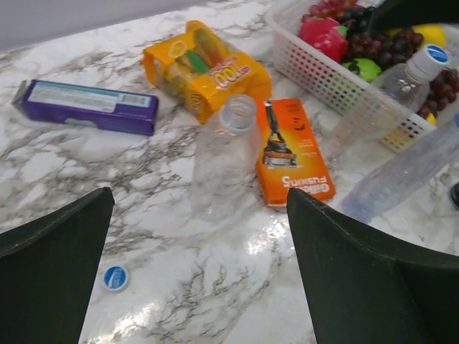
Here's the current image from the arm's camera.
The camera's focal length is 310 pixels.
Q1. If tape were laid horizontally from the left edge of the picture, which would it reach using less tape, the orange pouch near (205, 68) or the loose blue cap near (115, 278)?
A1. the loose blue cap

Q2. Mirror the photo across its vertical centre line. From the orange pouch near (205, 68), which way is the loose blue cap near (115, 278) now, right or left?
A2. right

Q3. To crop the loose blue cap near (115, 278) out of the photo while keeping the orange pouch near (205, 68), which edge should you trim from: top or bottom?
A3. bottom

